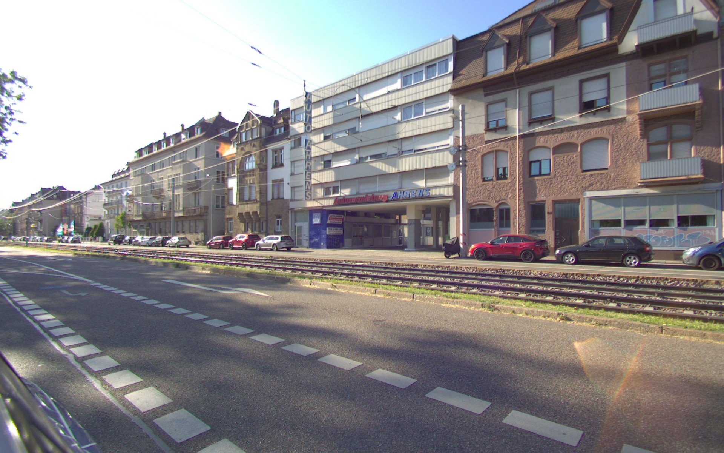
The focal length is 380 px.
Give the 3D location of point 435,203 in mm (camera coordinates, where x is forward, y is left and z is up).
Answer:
(30051, -6343, 1679)

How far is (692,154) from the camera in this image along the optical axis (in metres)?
19.4

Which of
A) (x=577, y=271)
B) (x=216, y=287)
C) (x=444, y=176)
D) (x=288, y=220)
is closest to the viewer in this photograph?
(x=216, y=287)

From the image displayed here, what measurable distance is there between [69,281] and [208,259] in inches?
508

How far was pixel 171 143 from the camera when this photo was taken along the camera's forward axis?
63.9 metres

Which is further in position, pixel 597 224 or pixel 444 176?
pixel 444 176

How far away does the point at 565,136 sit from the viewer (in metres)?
23.2

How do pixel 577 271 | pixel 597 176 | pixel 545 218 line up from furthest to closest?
pixel 545 218
pixel 597 176
pixel 577 271

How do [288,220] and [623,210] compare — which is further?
[288,220]

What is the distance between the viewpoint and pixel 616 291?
980cm

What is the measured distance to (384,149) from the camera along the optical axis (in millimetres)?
32761

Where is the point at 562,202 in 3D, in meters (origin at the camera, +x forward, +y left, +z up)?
(23.37, -12.83, 1.37)

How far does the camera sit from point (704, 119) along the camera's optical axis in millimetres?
19039

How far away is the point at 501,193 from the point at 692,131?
33.2 ft

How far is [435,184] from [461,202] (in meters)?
2.73

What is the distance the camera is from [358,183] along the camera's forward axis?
34704mm

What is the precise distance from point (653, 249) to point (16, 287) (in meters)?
23.9

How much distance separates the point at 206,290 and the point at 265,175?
3626cm

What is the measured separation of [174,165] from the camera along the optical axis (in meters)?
59.5

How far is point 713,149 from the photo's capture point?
18.8 m

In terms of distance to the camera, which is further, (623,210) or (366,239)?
(366,239)

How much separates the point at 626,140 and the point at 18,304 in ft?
87.5

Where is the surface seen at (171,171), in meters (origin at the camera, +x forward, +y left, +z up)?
(60.29, 29.58, 8.32)
